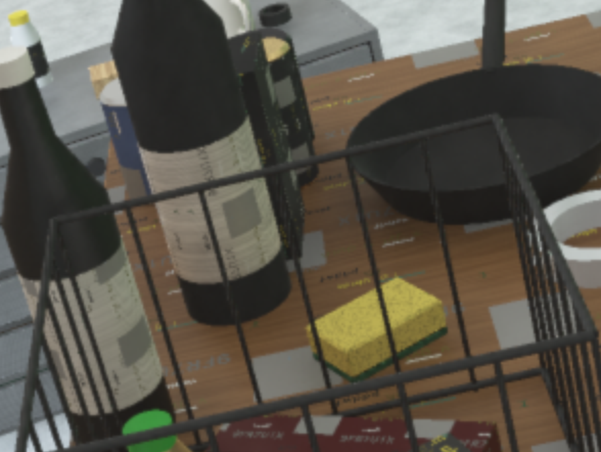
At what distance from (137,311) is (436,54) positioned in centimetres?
65.0

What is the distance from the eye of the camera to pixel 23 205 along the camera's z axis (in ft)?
3.617

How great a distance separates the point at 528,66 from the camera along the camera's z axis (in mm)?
1520

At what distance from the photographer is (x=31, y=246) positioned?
110.8 centimetres

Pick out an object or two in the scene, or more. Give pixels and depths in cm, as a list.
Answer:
- sponge (364,334): 120.2 cm

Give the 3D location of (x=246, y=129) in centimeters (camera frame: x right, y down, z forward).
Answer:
(-4.1, -7.4, 127.2)

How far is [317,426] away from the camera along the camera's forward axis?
110.0cm

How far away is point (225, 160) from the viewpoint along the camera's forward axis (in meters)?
1.257

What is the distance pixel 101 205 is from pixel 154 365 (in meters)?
0.132

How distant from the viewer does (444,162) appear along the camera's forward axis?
1.477m

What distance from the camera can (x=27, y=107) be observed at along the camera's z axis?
3.560ft

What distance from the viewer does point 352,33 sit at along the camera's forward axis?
2.389 m

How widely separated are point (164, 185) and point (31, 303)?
0.568 feet

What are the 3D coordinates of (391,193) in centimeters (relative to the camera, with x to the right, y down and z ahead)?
(7.5, -2.7, 137.9)
